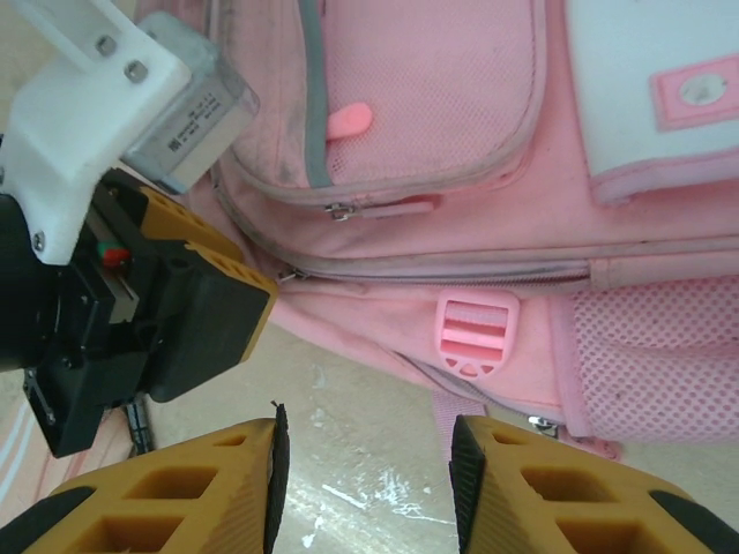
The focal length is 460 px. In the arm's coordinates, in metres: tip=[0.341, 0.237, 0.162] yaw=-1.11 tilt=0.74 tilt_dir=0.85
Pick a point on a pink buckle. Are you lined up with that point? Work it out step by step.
Pink buckle: at (473, 328)
Going straight down, the gripper lands at: (462, 398)
Gap right in the image ≈ 0.011 m
Gap up in the image ≈ 0.030 m
Image right, in the arm's axes = (cos(yaw), sin(yaw)) = (cos(-1.11), sin(-1.11)) = (0.445, -0.896)
Image up, in the arm's axes = (-sin(yaw), cos(yaw)) = (0.896, 0.445)
Move = gap right · image right + gap up · image up = 0.011 · (0.445, -0.896) + 0.030 · (0.896, 0.445) = (0.032, 0.003) m
Goal = tip + move = (0.341, 0.237) + (0.032, 0.003) = (0.373, 0.240) m
Distance to move = √(0.032² + 0.003²) = 0.032 m
Lined up (within 0.02 m)? 0.032 ≥ 0.02, so no
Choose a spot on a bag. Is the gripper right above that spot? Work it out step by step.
Bag: at (462, 174)
Going straight down, the gripper lands at: (462, 398)
Gap right in the image ≈ 0.012 m
Gap up in the image ≈ 0.087 m
Image right, in the arm's axes = (cos(yaw), sin(yaw)) = (cos(-1.11), sin(-1.11)) = (0.445, -0.896)
Image up, in the arm's axes = (-sin(yaw), cos(yaw)) = (0.896, 0.445)
Move = gap right · image right + gap up · image up = 0.012 · (0.445, -0.896) + 0.087 · (0.896, 0.445) = (0.083, 0.028) m
Goal = tip + move = (0.341, 0.237) + (0.083, 0.028) = (0.424, 0.265) m
Distance to move = √(0.083² + 0.028²) = 0.088 m
Lined up (within 0.02 m)? 0.088 ≥ 0.02, so no
